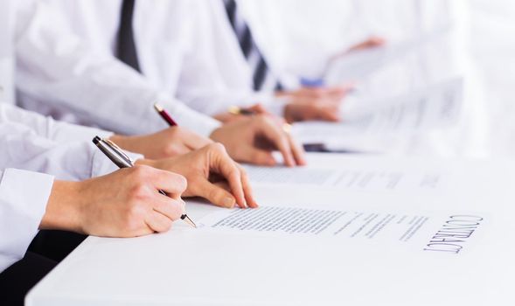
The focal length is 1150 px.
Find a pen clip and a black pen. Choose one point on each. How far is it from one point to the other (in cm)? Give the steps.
Pen clip: pixel (118, 150), depth ≈ 106.0 cm
Black pen: pixel (125, 163), depth ≈ 105.7 cm
Offset across the image ≈ 1.3 cm
Depth offset = 106.0 - 105.7 = 0.3 cm
Distance = √(offset across the image² + depth offset²) = √(1.3² + 0.3²) = 1.3 cm
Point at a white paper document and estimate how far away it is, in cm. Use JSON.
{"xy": [356, 226], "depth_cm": 102.0}
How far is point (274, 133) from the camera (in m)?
1.332
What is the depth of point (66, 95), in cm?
154.8
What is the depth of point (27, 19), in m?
1.549
